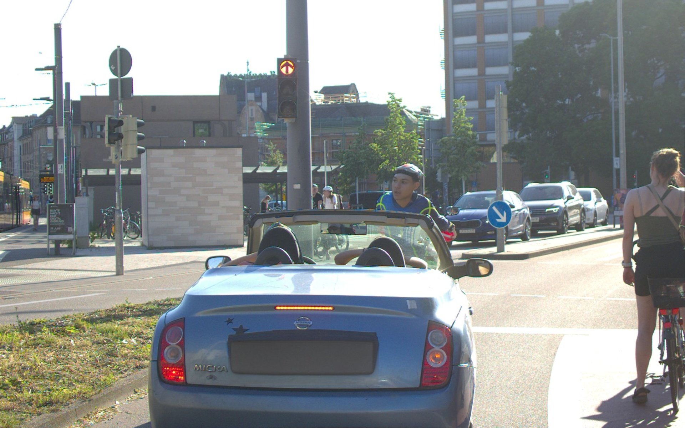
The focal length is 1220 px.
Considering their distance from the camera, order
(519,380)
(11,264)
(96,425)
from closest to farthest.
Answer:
(96,425) → (519,380) → (11,264)

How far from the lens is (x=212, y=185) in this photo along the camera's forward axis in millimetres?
34695

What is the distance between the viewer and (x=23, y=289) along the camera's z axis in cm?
2118

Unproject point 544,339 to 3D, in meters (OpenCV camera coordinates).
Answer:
(2.14, 1.35, 12.75)

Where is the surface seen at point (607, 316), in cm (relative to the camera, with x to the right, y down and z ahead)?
(328, 130, 1503)

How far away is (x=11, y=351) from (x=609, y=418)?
5190mm

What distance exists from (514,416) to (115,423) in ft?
8.90

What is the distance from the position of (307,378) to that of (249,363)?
0.39 metres

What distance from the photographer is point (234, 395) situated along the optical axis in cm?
581

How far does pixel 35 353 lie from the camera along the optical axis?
10.4 meters

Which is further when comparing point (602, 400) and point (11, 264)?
point (11, 264)

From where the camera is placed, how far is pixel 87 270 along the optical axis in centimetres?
2564

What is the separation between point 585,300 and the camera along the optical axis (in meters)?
17.1

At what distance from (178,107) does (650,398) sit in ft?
213

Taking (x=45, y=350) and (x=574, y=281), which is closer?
(x=45, y=350)

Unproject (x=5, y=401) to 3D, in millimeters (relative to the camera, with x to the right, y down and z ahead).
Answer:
(-2287, 1298, 8342)

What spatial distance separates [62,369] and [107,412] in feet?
4.41

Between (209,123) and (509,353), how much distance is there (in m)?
62.2

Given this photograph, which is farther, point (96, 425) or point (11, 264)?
point (11, 264)

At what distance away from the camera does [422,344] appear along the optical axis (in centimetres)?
580

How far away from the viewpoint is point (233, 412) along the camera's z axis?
18.9ft

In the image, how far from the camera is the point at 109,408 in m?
8.29

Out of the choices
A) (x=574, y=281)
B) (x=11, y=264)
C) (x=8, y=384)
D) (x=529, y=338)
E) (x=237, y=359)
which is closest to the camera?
(x=237, y=359)
